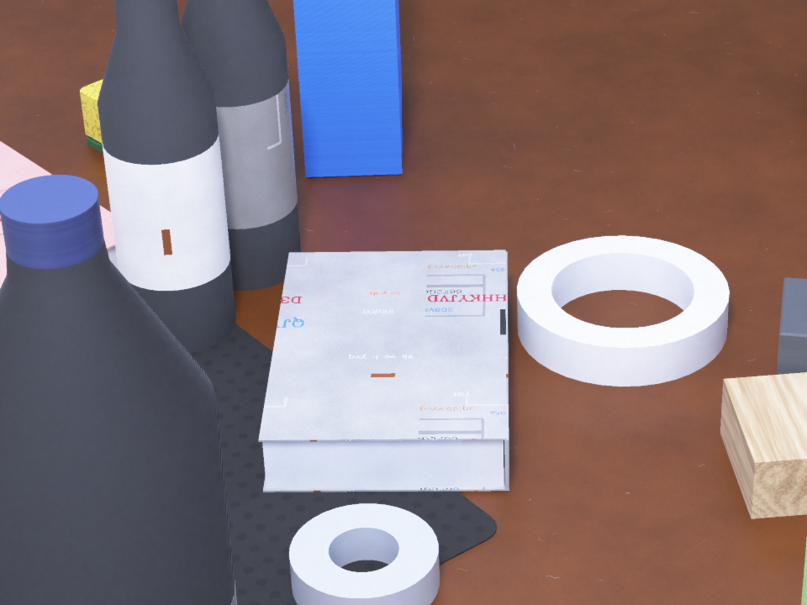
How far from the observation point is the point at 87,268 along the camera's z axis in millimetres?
638

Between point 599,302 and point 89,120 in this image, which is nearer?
point 599,302

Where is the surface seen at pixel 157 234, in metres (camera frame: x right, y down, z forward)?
(-0.127, -0.035, 1.085)

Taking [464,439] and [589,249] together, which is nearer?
[464,439]

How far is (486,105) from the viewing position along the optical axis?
1.360 meters

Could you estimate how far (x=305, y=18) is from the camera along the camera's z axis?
1.227 metres

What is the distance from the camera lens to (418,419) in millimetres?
1012

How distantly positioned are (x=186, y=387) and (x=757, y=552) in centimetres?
39.2

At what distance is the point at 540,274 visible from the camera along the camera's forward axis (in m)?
1.136

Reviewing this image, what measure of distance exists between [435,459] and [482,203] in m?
0.281

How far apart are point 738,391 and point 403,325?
0.581 feet

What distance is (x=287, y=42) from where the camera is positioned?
145.1 centimetres

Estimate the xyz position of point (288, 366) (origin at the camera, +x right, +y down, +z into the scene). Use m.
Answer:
(-0.058, 0.032, 1.055)

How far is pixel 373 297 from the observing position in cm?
110.7

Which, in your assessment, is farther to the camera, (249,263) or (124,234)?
(249,263)

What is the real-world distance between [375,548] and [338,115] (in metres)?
0.370

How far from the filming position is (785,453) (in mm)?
978
